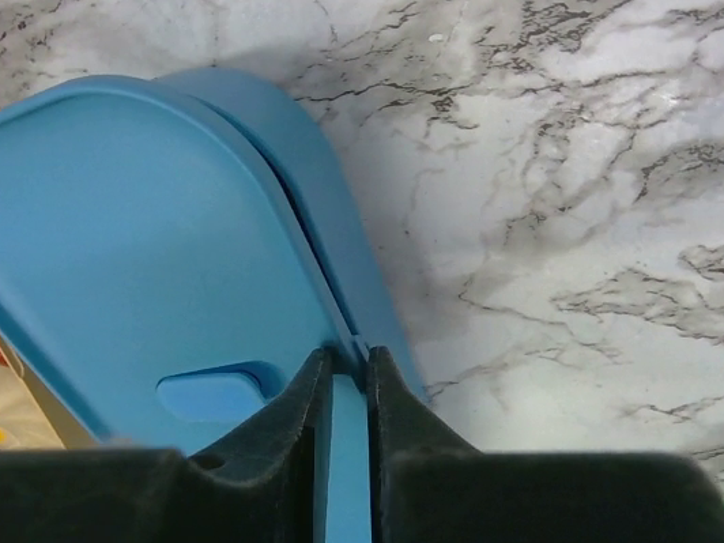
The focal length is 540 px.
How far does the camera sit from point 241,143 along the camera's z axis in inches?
4.73

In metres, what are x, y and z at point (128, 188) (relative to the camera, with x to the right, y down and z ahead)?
(-0.056, -0.020, 0.129)

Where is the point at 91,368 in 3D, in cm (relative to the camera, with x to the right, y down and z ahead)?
(-8.7, 3.1, 17.2)

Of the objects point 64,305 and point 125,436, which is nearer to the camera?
point 64,305

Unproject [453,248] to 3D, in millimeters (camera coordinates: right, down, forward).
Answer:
(31, -8, 179)

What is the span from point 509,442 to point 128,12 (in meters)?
0.207

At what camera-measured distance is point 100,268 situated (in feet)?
0.479

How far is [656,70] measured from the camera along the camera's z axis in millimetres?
141

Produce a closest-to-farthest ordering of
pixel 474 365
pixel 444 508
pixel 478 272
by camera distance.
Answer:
pixel 444 508 < pixel 478 272 < pixel 474 365

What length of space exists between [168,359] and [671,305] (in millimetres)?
164

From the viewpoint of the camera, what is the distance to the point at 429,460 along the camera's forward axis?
1.27 inches

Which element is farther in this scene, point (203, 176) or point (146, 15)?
point (146, 15)

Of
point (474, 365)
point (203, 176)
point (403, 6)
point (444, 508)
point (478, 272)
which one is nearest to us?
point (444, 508)

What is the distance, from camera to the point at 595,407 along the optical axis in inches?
7.93

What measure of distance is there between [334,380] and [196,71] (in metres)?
0.101

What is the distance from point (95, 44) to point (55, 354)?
98 mm

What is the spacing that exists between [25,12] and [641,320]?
0.727 ft

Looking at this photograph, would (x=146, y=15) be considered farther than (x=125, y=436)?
No

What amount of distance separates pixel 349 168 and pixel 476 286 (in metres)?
0.060

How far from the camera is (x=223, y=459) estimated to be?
0.241 ft

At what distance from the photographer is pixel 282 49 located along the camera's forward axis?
0.158 metres

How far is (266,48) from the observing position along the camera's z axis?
0.520 feet

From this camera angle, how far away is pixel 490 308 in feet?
0.617
